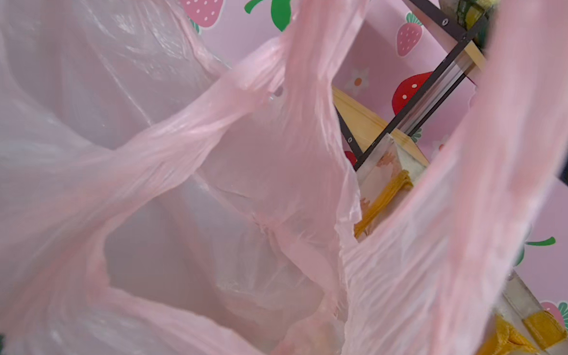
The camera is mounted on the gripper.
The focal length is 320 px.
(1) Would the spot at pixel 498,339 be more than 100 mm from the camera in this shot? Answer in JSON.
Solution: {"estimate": true}
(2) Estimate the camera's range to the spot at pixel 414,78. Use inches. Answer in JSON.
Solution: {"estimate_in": 30.6}
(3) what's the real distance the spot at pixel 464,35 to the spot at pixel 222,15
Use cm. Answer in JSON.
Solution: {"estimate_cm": 38.2}
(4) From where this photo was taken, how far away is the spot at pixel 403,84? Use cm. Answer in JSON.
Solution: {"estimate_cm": 78.4}
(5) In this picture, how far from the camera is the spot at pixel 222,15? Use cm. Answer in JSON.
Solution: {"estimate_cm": 57.8}
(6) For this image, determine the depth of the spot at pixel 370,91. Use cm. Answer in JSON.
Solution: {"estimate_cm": 76.5}
